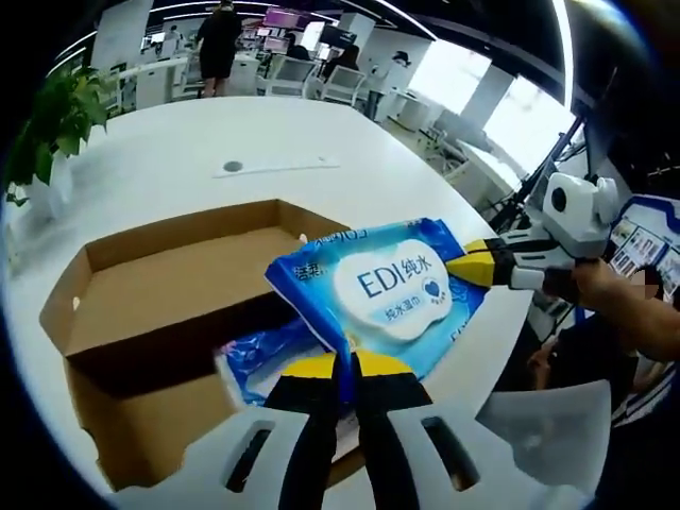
The real-world distance between the point at 368,381 and the point at 489,304 is approximately 441 millimeters.
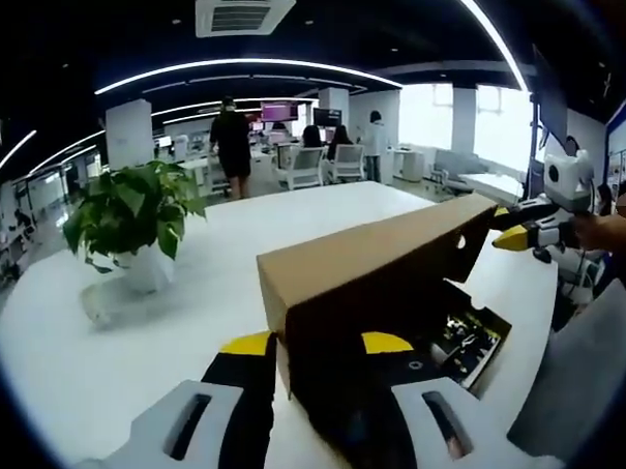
The real-world distance between the point at 374,156 and the point at 180,223 is approximately 3743 millimeters.
